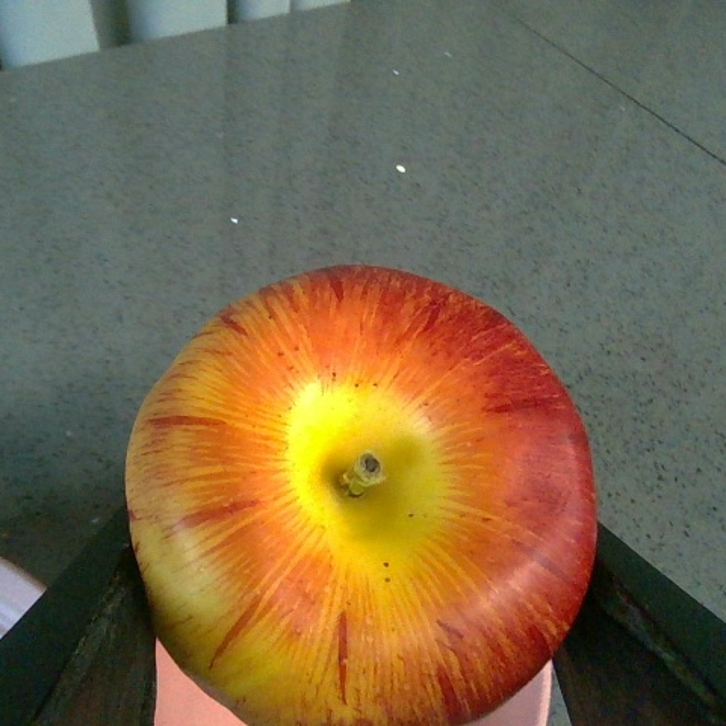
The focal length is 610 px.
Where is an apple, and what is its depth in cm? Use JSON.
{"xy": [362, 492], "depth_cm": 7.7}
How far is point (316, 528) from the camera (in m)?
0.074
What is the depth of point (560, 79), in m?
0.496
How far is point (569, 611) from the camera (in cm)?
7.2
